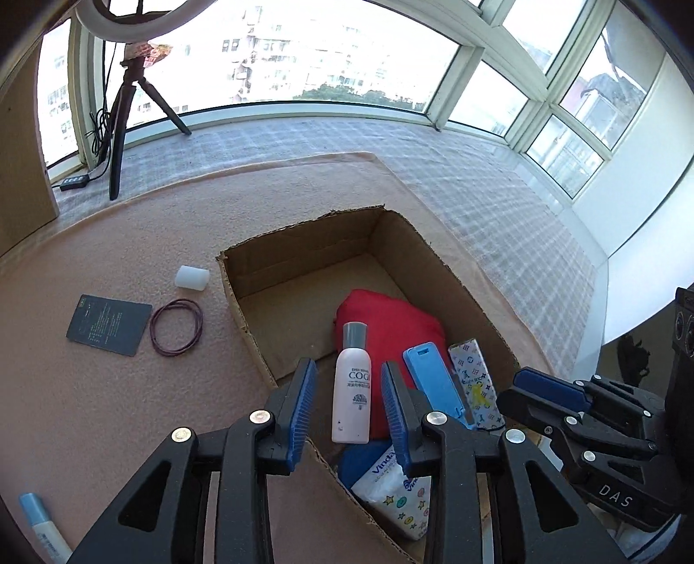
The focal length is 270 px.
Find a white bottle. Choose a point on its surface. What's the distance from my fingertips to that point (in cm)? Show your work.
Where the fingertips would meet: at (347, 366), depth ≈ 13.1 cm
White bottle: at (352, 391), depth ≈ 11.4 cm
Forward = object depth - fingertip depth = 11.4 - 13.1 = -1.7 cm
Right of the fingertips ≈ 0.2 cm
Down from the fingertips ≈ 0.7 cm
Distance = sqrt(forward^2 + right^2 + down^2) = sqrt((-1.7)^2 + 0.2^2 + 0.7^2) = 1.8 cm
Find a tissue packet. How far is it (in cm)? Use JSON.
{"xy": [399, 495], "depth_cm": 12.5}
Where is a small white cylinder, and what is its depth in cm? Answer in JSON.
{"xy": [192, 278], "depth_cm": 20.9}
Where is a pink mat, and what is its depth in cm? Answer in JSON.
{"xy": [130, 243], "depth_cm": 21.4}
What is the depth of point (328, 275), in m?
0.258
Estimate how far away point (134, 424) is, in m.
0.139
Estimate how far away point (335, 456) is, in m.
0.175
